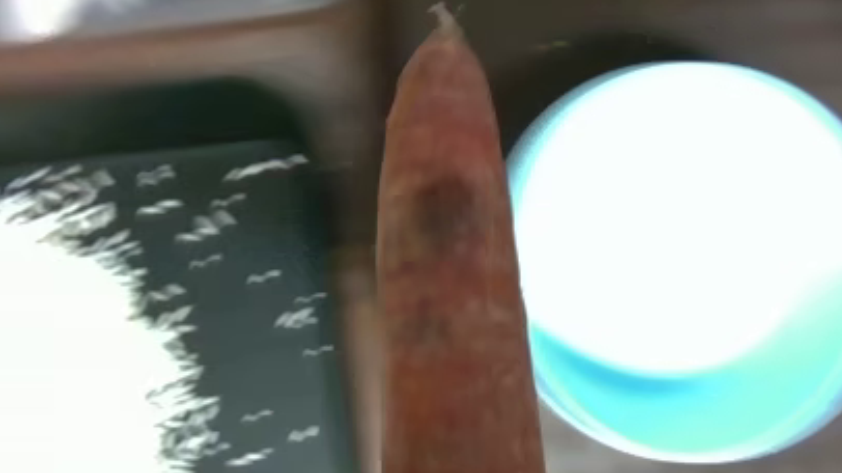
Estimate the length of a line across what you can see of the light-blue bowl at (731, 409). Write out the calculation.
Physical span ~ 12.0 cm
Edge pixels: (687, 64), (735, 459)
Apparent span = sqrt((735 - 687)**2 + (459 - 64)**2) = 398 px
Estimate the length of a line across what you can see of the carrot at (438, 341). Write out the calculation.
Physical span ~ 1.8 cm
Edge pixels: (385, 342), (524, 340)
Apparent span = sqrt((524 - 385)**2 + (342 - 340)**2) = 139 px
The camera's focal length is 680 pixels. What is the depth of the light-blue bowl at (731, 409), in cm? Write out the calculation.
Depth = focal length * physical span / apparent span = 680 * 12.0 / 398 = 20.5 cm
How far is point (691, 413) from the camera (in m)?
0.224
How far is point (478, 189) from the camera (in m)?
0.093
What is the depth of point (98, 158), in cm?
23.6
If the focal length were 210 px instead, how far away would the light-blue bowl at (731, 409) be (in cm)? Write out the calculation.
Depth = focal length * physical span / apparent span = 210 * 12.0 / 398 = 6.3 cm
